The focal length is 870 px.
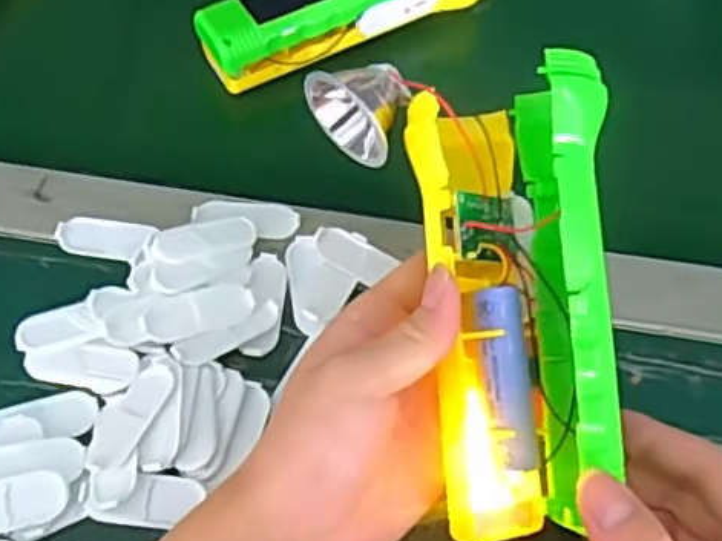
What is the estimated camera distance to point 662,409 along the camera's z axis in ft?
1.288

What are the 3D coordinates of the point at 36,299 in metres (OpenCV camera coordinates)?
(-0.145, 0.013, 0.382)

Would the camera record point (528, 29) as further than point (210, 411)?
Yes

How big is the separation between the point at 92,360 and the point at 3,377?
3.9cm

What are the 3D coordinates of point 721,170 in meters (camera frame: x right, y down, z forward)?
(0.455, -0.127, 1.122)

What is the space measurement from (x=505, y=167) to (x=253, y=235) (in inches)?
4.85

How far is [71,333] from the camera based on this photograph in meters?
0.373

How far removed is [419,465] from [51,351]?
6.55 inches

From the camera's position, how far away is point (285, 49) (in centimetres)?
45.9

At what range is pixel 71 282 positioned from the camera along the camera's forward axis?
390 millimetres

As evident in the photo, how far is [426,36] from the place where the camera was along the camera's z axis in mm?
522

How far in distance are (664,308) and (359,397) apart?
0.628 ft

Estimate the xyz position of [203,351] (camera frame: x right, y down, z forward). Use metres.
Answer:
(-0.068, 0.035, 0.372)

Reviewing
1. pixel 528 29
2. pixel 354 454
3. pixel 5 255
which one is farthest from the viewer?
pixel 528 29

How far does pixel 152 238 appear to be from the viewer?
0.393m

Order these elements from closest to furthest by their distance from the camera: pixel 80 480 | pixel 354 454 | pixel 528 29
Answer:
pixel 354 454 → pixel 80 480 → pixel 528 29

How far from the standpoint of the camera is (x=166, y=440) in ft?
1.138

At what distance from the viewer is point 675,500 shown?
319mm

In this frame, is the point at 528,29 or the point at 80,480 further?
the point at 528,29

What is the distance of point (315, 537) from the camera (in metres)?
0.293

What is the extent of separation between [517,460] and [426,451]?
0.033 meters

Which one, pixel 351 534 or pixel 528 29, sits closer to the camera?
pixel 351 534

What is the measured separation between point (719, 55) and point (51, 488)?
959mm
